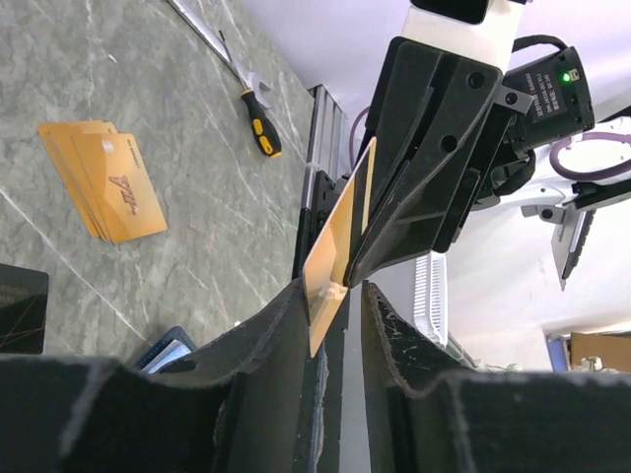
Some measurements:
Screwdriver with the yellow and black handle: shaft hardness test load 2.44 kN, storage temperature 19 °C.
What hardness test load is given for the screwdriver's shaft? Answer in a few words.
2.44 kN
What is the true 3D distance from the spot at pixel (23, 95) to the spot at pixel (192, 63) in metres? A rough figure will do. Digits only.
0.20
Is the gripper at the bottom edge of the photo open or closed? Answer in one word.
Closed
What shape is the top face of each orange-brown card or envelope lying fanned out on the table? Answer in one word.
Rectangular
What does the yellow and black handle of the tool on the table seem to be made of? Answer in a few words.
Plastic or rubber
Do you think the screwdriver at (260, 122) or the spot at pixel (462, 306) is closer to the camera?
screwdriver at (260, 122)
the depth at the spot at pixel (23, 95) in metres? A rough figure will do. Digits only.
0.31
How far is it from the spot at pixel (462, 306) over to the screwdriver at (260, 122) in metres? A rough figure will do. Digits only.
1.72
